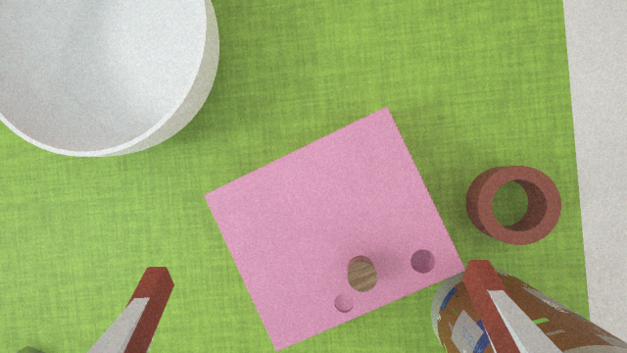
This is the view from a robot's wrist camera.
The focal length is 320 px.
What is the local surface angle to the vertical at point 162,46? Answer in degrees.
90 degrees
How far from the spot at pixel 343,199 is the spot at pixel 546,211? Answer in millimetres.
125 mm
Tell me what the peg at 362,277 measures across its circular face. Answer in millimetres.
17 mm
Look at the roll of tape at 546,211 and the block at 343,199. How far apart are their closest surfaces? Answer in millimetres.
24 mm
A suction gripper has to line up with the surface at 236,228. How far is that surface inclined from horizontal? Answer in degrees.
0 degrees
